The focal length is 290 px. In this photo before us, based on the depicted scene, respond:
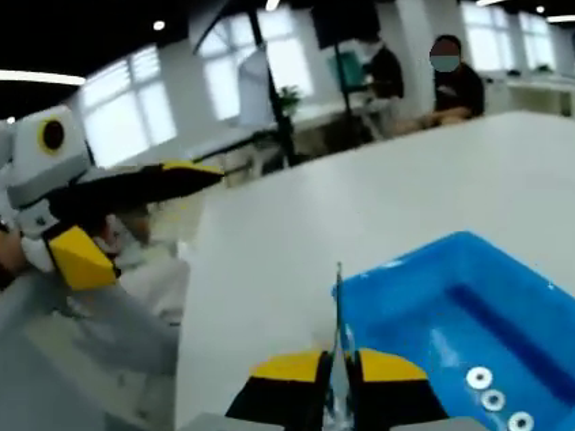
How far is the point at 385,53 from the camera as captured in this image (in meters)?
2.106

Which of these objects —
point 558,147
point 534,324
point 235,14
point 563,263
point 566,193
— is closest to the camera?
point 534,324

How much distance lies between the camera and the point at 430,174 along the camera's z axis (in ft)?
1.537

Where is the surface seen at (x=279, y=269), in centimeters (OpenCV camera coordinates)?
(-1.1, 6.4, 33.7)

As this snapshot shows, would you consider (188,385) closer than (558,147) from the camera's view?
Yes

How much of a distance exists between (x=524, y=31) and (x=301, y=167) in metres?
6.025

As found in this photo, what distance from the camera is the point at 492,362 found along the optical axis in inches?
5.42

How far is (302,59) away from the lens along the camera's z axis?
11.794 ft

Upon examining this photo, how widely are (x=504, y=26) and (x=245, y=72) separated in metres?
5.469

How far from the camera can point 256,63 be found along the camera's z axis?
790mm

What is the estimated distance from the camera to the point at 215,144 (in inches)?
32.97

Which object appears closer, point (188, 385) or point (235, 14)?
point (188, 385)

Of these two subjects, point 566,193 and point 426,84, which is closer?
point 566,193

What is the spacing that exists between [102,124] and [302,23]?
10.408 feet

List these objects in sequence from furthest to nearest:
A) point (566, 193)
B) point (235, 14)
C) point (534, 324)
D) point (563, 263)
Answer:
point (235, 14) → point (566, 193) → point (563, 263) → point (534, 324)

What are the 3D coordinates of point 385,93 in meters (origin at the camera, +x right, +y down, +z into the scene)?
(0.764, -0.997, 2.076)

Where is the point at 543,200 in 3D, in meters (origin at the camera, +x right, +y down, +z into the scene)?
(0.344, -0.019, 0.276)

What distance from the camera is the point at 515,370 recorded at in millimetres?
122

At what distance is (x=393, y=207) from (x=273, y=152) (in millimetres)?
1882

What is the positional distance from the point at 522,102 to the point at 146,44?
476.1 centimetres

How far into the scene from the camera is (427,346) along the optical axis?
0.572 feet

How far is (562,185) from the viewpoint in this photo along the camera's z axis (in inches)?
11.28

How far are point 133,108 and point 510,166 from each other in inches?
165.71
